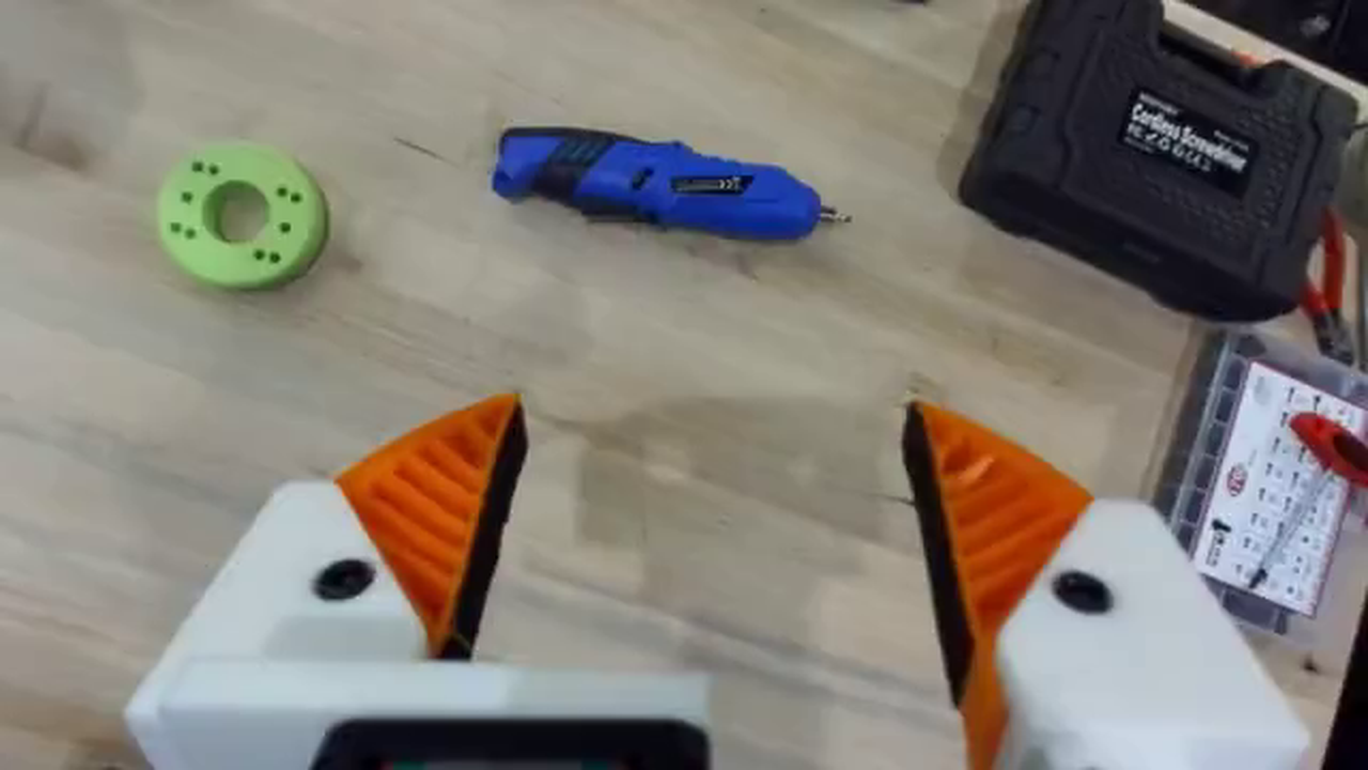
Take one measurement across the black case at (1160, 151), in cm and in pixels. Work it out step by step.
Actual size ≈ 22.9 cm
Edges: (1001, 77), (1320, 226)
Size in pixels = √((1320 - 1001)² + (226 - 77)²) = 352 px
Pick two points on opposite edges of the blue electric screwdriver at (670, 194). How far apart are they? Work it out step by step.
Actual size ≈ 5.0 cm
Edges: (666, 225), (677, 145)
Size in pixels = √((677 - 666)² + (225 - 145)²) = 81 px
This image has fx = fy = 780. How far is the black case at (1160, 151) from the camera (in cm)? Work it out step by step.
Distance = focal length · actual size / size in pixels = 780 · 22.9 / 352 = 50.7 cm
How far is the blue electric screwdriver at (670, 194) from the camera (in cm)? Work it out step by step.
Distance = focal length · actual size / size in pixels = 780 · 5.0 / 81 = 48.1 cm
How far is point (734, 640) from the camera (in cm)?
50.7
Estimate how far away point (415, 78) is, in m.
0.50
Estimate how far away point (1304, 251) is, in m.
0.51
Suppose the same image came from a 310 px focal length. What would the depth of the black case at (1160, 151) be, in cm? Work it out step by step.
Distance = focal length · actual size / size in pixels = 310 · 22.9 / 352 = 20.2 cm
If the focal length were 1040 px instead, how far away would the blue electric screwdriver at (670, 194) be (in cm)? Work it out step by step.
Distance = focal length · actual size / size in pixels = 1040 · 5.0 / 81 = 64.2 cm
